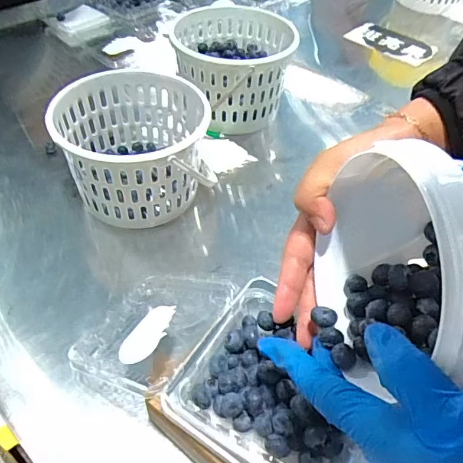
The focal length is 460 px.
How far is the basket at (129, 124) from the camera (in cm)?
54.2
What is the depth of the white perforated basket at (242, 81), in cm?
66.9
